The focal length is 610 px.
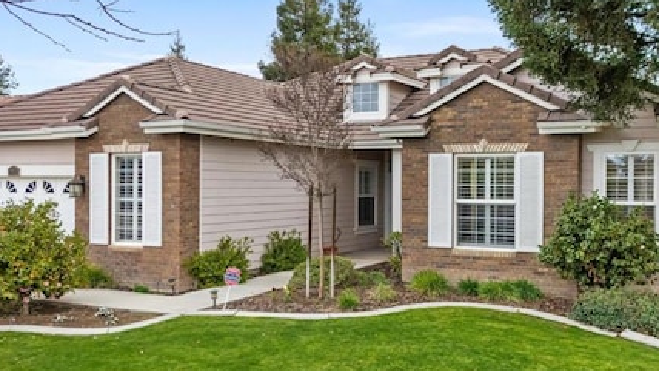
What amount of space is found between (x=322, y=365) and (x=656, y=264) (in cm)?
575

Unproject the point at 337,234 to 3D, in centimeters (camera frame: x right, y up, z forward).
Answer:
(22, -127, 1561)

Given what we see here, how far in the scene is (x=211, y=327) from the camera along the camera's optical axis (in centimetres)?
858

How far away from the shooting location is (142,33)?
156 inches

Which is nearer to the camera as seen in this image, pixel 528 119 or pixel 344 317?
pixel 344 317

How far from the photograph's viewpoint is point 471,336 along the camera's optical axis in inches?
306

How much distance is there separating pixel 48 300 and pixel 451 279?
286 inches

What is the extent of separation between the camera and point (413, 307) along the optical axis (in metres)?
9.62

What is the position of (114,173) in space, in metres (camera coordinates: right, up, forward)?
(-4.38, 0.25, 12.48)

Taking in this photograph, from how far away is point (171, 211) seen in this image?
11623 mm

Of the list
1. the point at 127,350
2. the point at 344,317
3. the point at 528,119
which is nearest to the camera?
the point at 127,350

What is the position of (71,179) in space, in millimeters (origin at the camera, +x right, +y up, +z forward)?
(-5584, 132, 13260)

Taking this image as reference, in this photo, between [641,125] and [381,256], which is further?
[381,256]

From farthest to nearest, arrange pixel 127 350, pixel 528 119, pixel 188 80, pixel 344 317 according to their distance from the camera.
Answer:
pixel 188 80
pixel 528 119
pixel 344 317
pixel 127 350

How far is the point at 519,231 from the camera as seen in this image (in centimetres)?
1069

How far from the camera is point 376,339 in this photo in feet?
25.3

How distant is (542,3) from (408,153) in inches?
180

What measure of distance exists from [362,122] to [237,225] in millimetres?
5192

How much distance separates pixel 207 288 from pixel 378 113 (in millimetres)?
7104

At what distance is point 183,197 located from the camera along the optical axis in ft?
38.3

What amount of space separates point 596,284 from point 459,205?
9.24ft

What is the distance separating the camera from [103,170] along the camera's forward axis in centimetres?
1254
